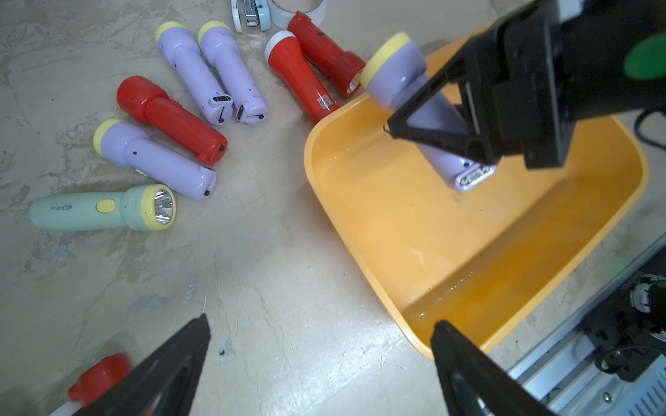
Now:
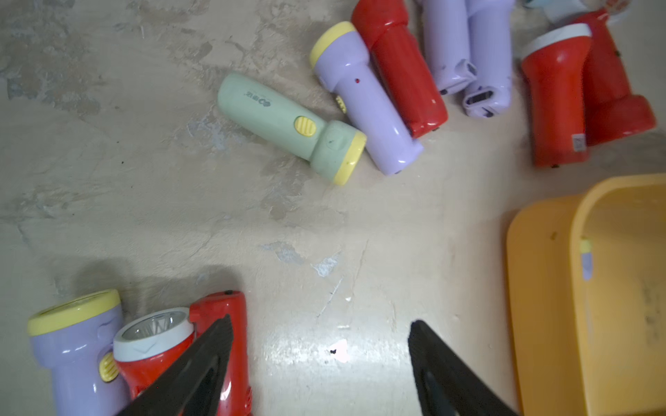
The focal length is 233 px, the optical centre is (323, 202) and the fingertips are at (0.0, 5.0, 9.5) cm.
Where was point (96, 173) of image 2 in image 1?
out of view
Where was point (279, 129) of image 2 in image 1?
[88, 218]
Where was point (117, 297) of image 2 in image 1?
out of view
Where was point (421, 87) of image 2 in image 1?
[191, 129]
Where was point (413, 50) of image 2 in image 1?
[169, 109]
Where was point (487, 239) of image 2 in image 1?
[308, 199]
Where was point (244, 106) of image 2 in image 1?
[53, 218]
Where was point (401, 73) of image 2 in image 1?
[174, 128]
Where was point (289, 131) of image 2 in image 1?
[95, 215]
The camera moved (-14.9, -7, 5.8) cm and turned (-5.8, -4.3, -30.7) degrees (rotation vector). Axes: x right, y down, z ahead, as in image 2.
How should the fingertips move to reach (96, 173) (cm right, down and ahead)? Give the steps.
Match in image 1: out of view, so can't triangulate
Depth by eye ≈ 19.7 cm
Right of the camera ≈ -19.3 cm
Down from the camera ≈ -2.3 cm
From the fingertips = (right, down, depth) − fingertips = (-19.3, -2.3, 19.7) − (0.0, 5.0, 9.5) = (-19.3, -7.3, 10.2) cm
Between the fingers? no
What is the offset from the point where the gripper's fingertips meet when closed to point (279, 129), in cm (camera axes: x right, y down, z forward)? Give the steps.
Match in image 1: (88, 218)
Lens distortion: small
Corrected for the turn = (88, 218) rotated by (5.8, 4.3, 30.7) degrees = (144, 83)
Parallax in x = 144 − 279 = -135 px
Pixels from centre = 144 − 323 = -179 px
Depth = (focal length × move right − pixels from centre × move ahead) ÷ parallax = (233 × (-14.9) − (-179) × 5.8) ÷ (-135) = (-3471.7 − (-1038.2)) ÷ (-135) = -2433.5 ÷ (-135) = 18.0 cm
Right of the camera ≈ -3.4 cm
Down from the camera ≈ -5.3 cm
From the fingertips = (right, down, depth) − fingertips = (-3.4, -5.3, 18.0) − (0.0, 5.0, 9.5) = (-3.4, -10.3, 8.5) cm
Between the fingers? no
